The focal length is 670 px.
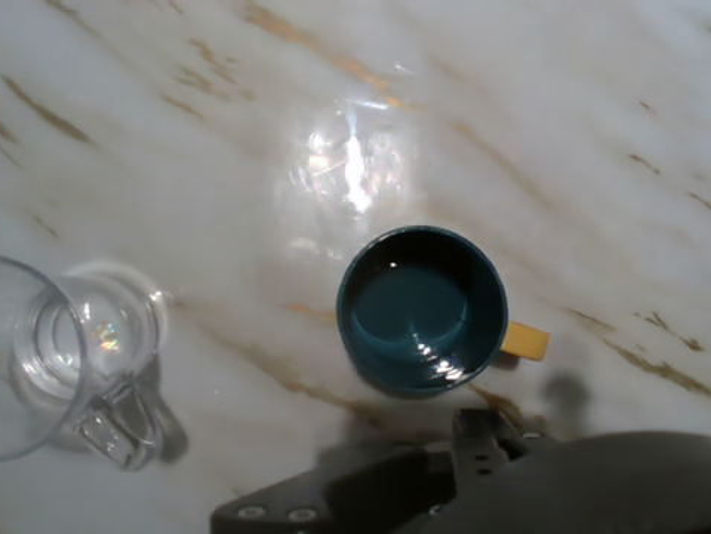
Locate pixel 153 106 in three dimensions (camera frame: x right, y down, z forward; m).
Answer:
(-0.129, -0.102, 0.430)

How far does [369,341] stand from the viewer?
16.45 inches

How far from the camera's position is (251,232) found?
42.9cm

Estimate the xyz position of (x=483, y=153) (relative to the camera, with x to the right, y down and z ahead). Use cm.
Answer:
(8.2, -7.3, 42.8)

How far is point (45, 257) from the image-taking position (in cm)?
43.0

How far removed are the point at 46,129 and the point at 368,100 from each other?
20.5cm

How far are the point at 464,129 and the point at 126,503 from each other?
0.320 m

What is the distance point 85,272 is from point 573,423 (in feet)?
1.071

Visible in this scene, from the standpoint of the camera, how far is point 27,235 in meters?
0.431

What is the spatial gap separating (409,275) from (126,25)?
239 mm

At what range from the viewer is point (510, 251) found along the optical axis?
0.428m

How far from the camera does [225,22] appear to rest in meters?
0.430

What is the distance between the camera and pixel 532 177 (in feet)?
1.404

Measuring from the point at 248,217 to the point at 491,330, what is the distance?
17.4 cm

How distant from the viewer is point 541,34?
42.9 centimetres

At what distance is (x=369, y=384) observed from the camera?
428 millimetres

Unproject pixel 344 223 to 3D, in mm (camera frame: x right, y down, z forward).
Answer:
(-7, -28, 429)

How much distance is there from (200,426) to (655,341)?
29.6 centimetres
